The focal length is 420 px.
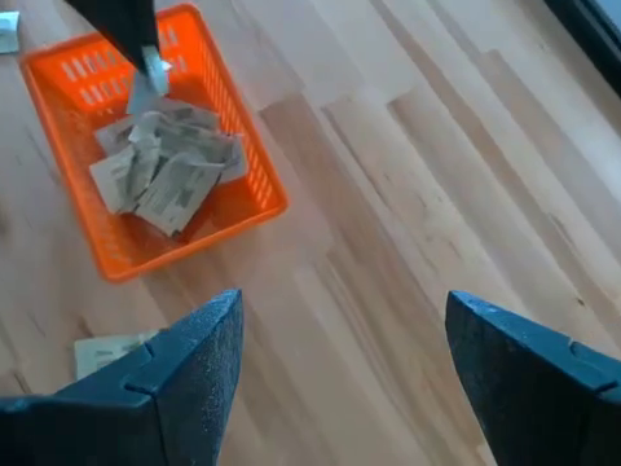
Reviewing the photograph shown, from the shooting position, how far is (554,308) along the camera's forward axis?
1.031ft

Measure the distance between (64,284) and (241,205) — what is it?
130 millimetres

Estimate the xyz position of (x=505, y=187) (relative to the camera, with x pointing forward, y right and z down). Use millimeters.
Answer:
(330, 153, -36)

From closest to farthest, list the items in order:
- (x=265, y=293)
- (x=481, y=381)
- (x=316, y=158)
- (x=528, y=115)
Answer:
(x=481, y=381)
(x=265, y=293)
(x=316, y=158)
(x=528, y=115)

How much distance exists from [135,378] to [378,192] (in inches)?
10.72

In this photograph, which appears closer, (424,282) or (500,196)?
(424,282)

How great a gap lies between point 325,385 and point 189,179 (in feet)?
0.54

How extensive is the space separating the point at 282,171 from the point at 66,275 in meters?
0.17

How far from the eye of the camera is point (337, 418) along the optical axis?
11.11 inches

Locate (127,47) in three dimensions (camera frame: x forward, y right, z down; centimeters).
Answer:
(22.3, -9.8, -9.9)

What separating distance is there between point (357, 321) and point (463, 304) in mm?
207

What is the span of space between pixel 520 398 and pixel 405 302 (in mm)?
231

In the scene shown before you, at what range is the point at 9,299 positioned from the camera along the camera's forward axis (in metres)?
0.28

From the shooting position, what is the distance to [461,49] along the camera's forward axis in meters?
0.35

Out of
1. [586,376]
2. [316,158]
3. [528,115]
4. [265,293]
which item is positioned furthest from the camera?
[528,115]

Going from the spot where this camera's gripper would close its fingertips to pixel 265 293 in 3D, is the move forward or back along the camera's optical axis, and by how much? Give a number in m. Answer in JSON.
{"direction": "forward", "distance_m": 0.185}

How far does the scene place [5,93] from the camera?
0.996 feet

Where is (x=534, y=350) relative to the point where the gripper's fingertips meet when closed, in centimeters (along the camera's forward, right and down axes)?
(-3.7, 2.8, 0.1)

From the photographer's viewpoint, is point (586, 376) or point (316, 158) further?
point (316, 158)

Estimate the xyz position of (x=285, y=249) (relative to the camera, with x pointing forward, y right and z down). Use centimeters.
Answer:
(30.2, -1.8, 1.2)

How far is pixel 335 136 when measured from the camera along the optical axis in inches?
12.76

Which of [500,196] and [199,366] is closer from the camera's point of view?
[199,366]

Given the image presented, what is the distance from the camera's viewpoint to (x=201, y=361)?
0.246 feet

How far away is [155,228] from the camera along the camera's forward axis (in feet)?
0.95

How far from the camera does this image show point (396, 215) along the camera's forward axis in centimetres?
31.6

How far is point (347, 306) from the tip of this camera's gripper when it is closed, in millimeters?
193

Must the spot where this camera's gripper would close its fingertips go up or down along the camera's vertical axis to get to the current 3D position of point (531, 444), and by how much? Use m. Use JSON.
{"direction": "down", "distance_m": 0.018}
